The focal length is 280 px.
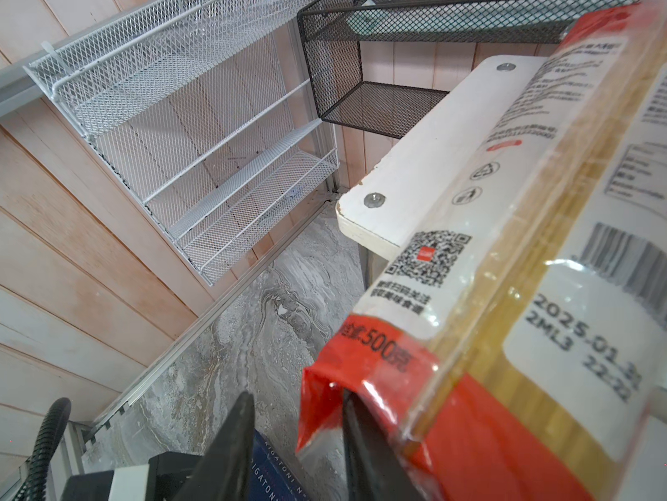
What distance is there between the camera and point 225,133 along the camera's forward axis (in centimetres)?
47.6

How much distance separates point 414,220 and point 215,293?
1.842 feet

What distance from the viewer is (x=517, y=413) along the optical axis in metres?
0.078

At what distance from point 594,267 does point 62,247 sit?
54.3 cm

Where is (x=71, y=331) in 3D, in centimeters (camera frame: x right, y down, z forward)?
(-43.5, 12.6, 41.0)

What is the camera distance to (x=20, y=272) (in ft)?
1.090

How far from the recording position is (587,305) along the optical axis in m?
0.092

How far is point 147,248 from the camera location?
1.491 ft

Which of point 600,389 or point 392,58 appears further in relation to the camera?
point 392,58

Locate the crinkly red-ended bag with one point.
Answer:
(457,390)

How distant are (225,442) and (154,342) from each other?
1.969 ft

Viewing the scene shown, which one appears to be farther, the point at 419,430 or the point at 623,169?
the point at 623,169

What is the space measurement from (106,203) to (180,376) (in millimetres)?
307

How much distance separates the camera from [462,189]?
0.130 meters

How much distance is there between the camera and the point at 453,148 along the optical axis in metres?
0.184

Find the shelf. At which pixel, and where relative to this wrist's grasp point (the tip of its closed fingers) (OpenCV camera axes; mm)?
[405,182], offset (55, -87, 78)

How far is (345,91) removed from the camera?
44.9cm

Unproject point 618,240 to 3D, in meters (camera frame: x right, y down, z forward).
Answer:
(0.089, -0.003, 0.102)

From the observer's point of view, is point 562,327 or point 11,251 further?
point 11,251
